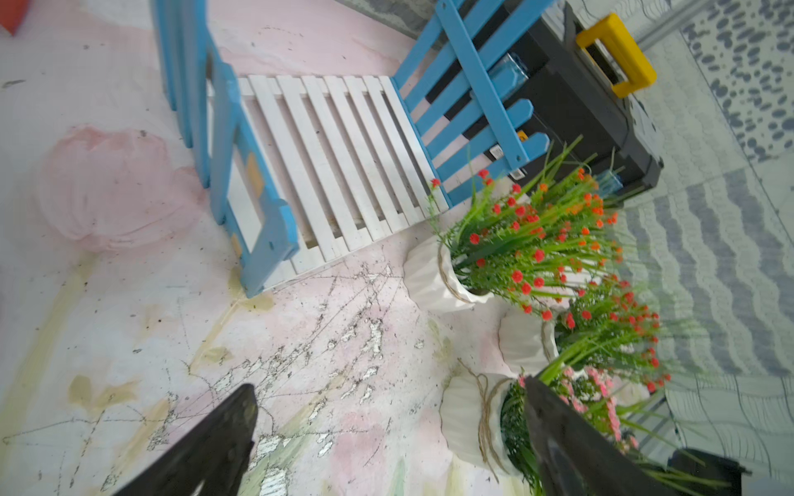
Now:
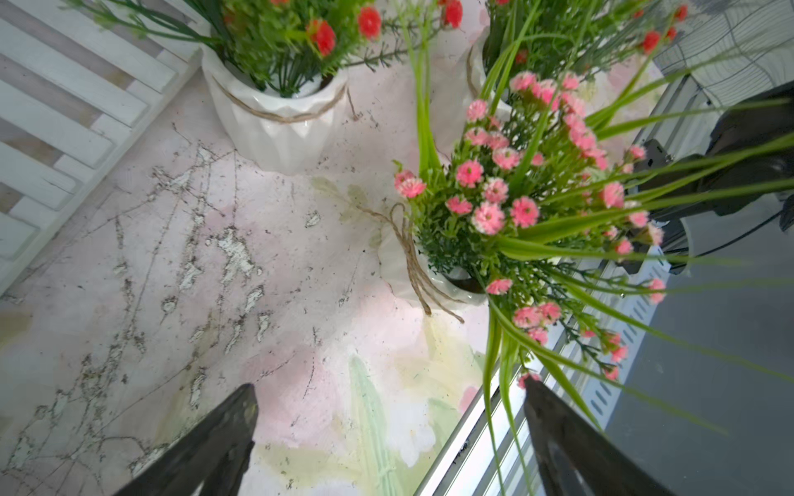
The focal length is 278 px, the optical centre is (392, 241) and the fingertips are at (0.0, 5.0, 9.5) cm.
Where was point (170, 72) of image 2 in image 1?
[402, 226]
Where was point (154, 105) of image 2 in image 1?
[386, 236]
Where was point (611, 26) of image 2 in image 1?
[631, 358]
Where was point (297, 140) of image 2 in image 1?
[450, 304]
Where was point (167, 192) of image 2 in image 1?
[362, 279]
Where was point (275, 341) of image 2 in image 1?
[367, 410]
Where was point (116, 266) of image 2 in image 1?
[321, 304]
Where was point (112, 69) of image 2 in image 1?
[380, 211]
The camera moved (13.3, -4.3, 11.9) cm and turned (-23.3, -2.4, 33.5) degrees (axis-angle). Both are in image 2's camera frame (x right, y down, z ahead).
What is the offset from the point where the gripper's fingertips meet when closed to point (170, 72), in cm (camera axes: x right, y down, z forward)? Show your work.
Match in image 1: (402, 226)
Lens distortion: small
Corrected for the turn = (402, 226) rotated by (23.3, 2.4, -33.5) degrees = (369, 103)
Disparity in x = 369 − 170 = 199 px
Pixels from centre = 369 − 392 = -23 px
Depth = (focal length × move right − pixels from centre × move ahead) ÷ disparity = (278 × 13.3 − (-23) × 11.9) ÷ 199 = (3697.4 − (-273.7)) ÷ 199 = 3971.1 ÷ 199 = 20.0 cm
Right of the camera ≈ -16.0 cm
Down from the camera ≈ -11.5 cm
From the fingertips = (right, down, depth) − fingertips = (-16.0, -11.5, 20.0) − (0.0, 5.0, 9.5) = (-16.0, -16.5, 10.5) cm
Between the fingers? no
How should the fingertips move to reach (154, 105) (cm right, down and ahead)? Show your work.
Match in image 1: (386, 236)
Lens distortion: small
Corrected for the turn = (386, 236) rotated by (23.3, 2.4, -33.5) degrees = (361, 124)
Disparity in x = 361 − 154 = 207 px
Pixels from centre = 361 − 392 = -31 px
Depth = (focal length × move right − pixels from centre × move ahead) ÷ disparity = (278 × 13.3 − (-31) × 11.9) ÷ 207 = (3697.4 − (-368.9)) ÷ 207 = 4066.3 ÷ 207 = 19.6 cm
Right of the camera ≈ -16.7 cm
Down from the camera ≈ -9.1 cm
From the fingertips = (right, down, depth) − fingertips = (-16.7, -9.1, 19.6) − (0.0, 5.0, 9.5) = (-16.7, -14.1, 10.1) cm
Between the fingers? no
